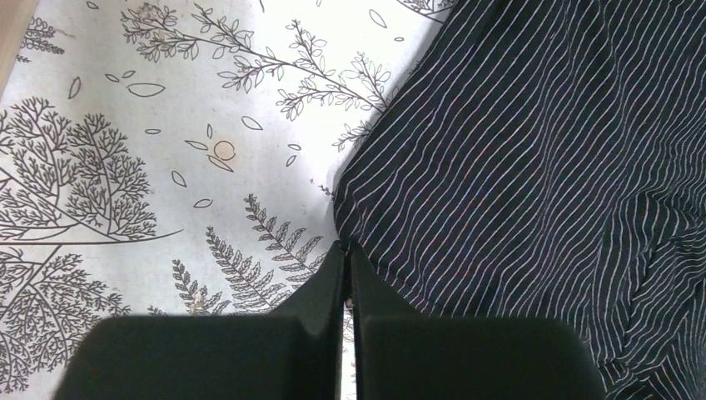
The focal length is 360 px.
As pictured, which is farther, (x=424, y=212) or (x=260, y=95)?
(x=424, y=212)

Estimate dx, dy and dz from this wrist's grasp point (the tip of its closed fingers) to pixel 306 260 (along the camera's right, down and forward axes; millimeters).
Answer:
(-18, 5, 1)

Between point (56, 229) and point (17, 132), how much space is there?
0.033m

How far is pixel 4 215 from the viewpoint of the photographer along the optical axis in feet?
0.386

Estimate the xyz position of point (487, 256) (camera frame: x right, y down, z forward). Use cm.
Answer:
(6.3, 2.5, 17.0)

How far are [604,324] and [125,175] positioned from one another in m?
0.255

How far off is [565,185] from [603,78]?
52 millimetres

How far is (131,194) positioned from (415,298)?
0.124 meters

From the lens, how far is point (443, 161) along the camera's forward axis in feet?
0.506

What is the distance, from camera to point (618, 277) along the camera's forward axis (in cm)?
20.1

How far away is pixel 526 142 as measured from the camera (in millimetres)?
160

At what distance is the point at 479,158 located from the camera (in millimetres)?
158

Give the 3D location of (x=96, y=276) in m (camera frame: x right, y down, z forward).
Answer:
(-0.094, 0.026, 0.129)

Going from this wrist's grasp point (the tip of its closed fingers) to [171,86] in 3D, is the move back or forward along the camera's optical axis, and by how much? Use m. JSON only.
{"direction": "back", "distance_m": 0.027}

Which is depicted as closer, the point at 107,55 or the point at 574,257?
the point at 107,55

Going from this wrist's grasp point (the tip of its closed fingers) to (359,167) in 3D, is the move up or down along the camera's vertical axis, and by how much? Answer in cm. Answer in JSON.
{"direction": "up", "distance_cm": 3.3}

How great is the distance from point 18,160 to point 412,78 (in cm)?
14.1

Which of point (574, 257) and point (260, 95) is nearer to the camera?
point (260, 95)

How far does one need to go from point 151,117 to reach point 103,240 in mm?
47

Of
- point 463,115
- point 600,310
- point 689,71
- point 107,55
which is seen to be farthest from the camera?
point 600,310

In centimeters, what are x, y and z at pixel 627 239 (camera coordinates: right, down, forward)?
(15.1, 2.0, 19.6)

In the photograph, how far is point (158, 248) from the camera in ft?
0.437

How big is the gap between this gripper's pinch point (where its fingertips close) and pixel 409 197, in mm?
34

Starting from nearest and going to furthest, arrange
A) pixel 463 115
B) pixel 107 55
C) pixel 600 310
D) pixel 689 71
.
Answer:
pixel 107 55 → pixel 463 115 → pixel 689 71 → pixel 600 310

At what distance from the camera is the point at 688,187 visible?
0.198 meters

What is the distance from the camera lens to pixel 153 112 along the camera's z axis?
12.3cm

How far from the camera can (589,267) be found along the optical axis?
0.194 meters
